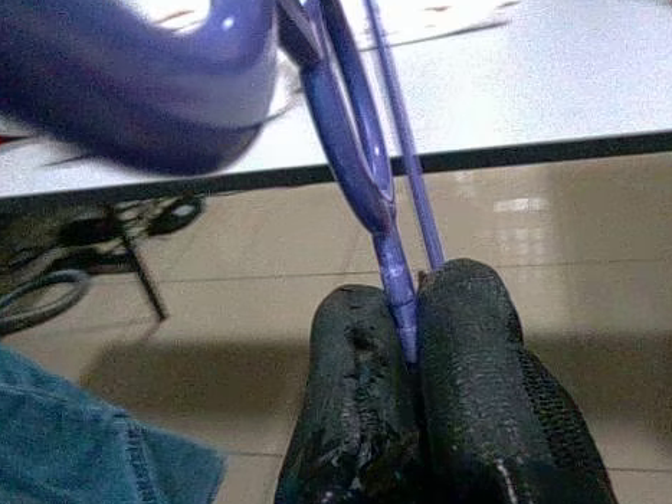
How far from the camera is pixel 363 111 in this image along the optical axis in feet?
0.36

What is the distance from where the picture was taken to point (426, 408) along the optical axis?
6.6 cm

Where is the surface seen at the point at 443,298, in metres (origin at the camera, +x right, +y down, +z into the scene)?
(0.015, 0.006, 0.078)

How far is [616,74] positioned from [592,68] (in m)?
0.02

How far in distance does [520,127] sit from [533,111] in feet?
0.10

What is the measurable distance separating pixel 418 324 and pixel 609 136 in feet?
1.18

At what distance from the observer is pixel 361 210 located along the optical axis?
0.292 feet

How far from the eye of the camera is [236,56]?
0.06 metres

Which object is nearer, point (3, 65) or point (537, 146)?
point (3, 65)

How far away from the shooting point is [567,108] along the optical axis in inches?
16.57

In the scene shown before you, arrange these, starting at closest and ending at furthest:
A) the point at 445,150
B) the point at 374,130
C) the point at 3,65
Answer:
the point at 3,65 → the point at 374,130 → the point at 445,150

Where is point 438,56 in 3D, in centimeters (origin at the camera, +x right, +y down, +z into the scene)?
(9.7, -18.3, 54.0)

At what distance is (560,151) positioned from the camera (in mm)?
381

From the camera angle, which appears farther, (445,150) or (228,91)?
(445,150)

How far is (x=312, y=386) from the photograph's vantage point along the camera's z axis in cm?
6.8

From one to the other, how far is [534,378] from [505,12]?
0.68 meters

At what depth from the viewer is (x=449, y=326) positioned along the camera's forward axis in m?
0.07
